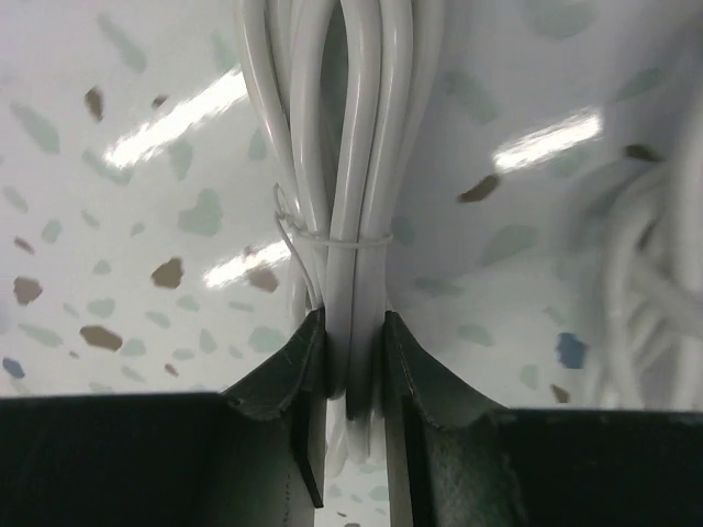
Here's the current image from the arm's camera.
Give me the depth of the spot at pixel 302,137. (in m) 0.114
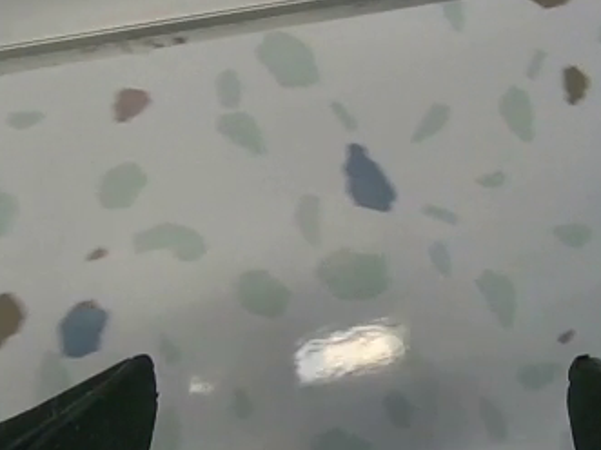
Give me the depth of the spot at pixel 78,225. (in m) 0.201
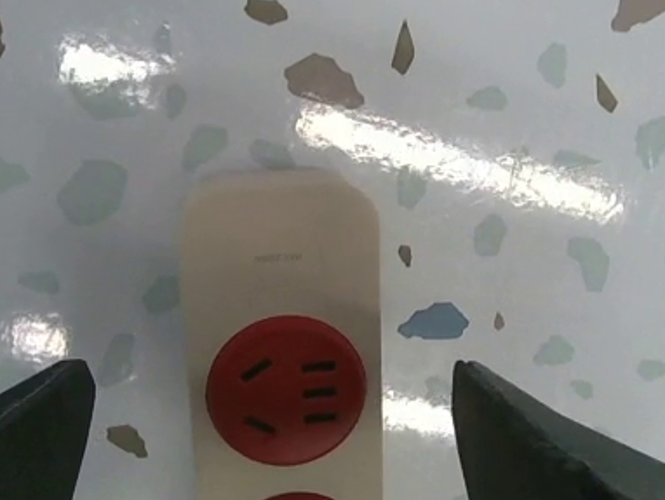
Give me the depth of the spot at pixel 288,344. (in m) 0.151
